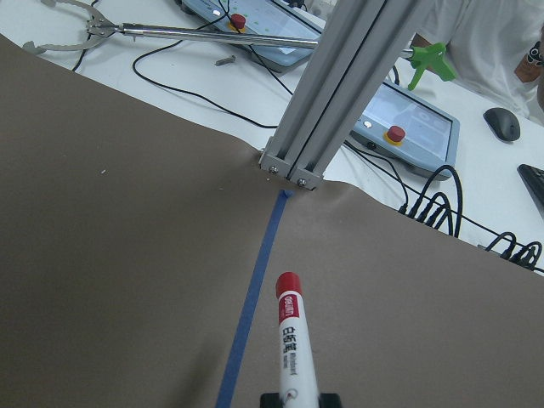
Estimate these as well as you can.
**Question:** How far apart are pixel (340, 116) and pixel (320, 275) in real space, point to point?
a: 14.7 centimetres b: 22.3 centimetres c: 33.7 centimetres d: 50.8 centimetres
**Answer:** a: 14.7 centimetres

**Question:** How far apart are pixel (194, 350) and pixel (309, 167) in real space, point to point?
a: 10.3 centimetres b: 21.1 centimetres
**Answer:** b: 21.1 centimetres

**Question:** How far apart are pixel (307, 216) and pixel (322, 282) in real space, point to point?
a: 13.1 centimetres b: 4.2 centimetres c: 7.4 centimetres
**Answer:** c: 7.4 centimetres

